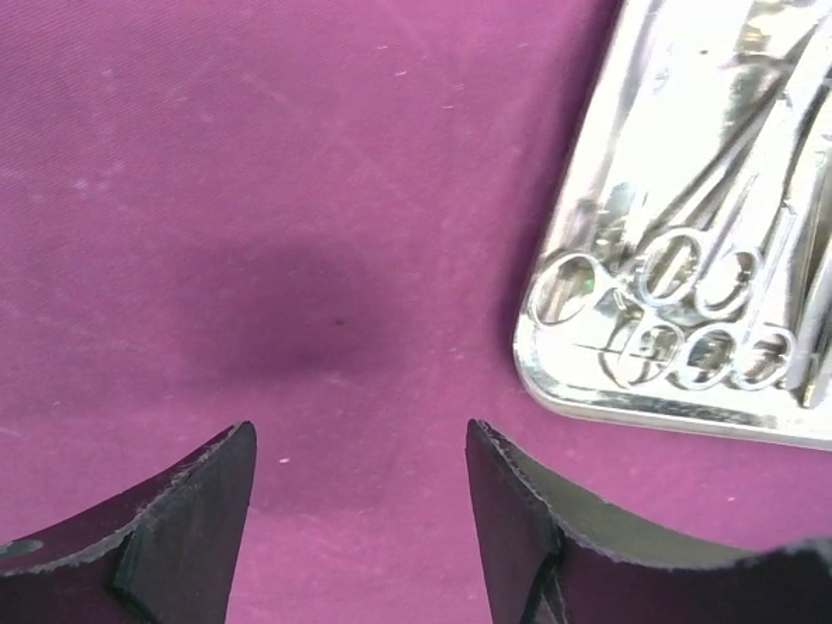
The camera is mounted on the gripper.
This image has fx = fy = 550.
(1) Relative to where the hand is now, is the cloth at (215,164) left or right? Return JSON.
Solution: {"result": "left"}
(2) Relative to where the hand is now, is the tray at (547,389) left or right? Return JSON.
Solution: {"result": "right"}
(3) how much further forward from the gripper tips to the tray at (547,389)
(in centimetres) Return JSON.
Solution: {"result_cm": 3.4}
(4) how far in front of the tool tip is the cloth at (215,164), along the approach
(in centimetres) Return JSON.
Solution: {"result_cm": 5.5}
